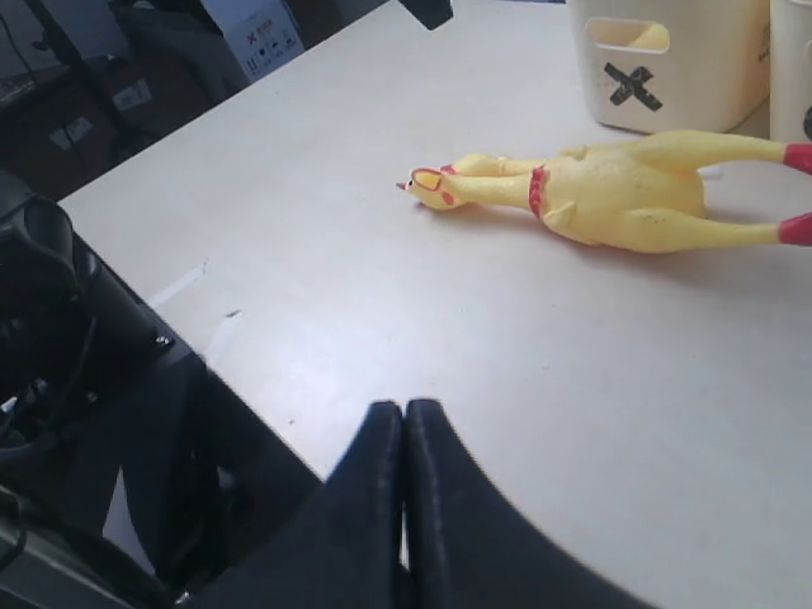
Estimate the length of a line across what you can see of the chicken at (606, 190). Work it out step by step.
Actual size ≈ 7.8 cm
Opposite edges: (604, 144), (609, 245)
Size in pixels = √((609 − 604)² + (245 − 144)²) = 101 px
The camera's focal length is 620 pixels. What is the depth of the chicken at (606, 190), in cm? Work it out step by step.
Distance from the camera = focal length × actual size / size in pixels = 620 × 7.8 / 101 = 47.9 cm
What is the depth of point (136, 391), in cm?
54.1
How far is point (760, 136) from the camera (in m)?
0.566
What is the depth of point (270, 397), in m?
0.505
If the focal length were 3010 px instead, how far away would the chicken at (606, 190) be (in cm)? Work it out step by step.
Distance from the camera = focal length × actual size / size in pixels = 3010 × 7.8 / 101 = 232.5 cm
